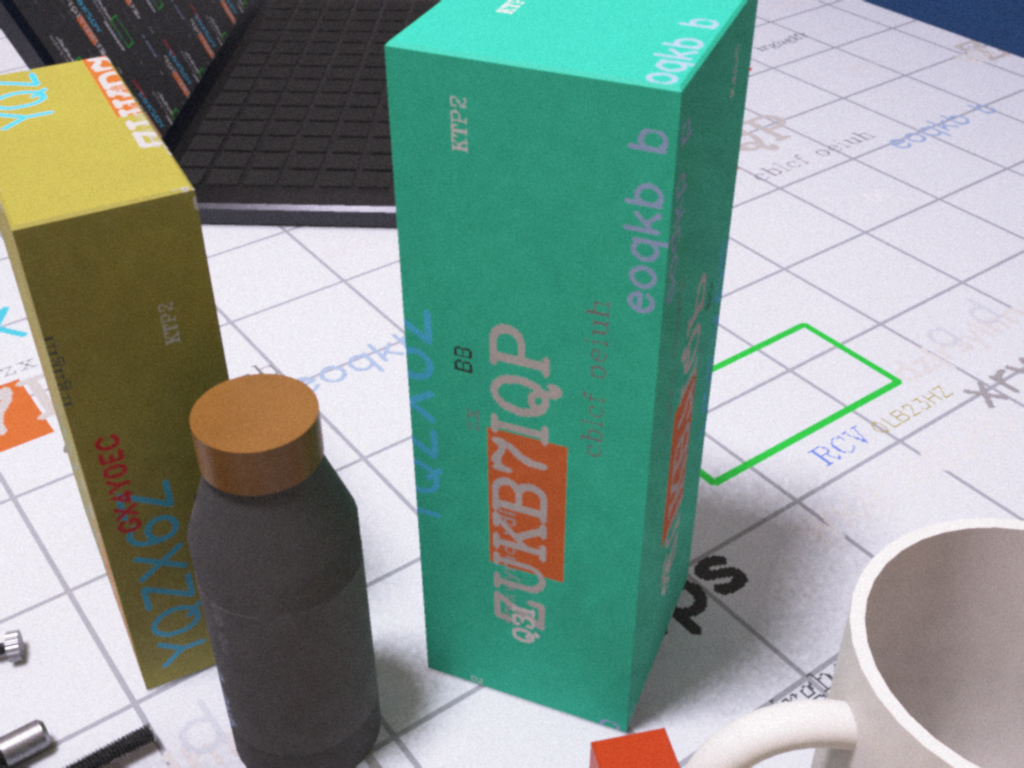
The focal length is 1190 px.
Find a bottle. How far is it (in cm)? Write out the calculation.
Location: (282, 578)
Endpoints: (197, 584), (363, 563)
Apparent size = √((363 - 197)² + (584 - 563)²) = 167 px
Actual size ≈ 4.1 cm
Depth = focal length · actual size / apparent size = 1190 · 4.1 / 167 = 29.2 cm
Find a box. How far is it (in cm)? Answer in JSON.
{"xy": [116, 332], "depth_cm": 29.0}
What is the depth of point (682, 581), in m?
0.39
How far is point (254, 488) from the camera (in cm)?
27.4
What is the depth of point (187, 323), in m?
0.30
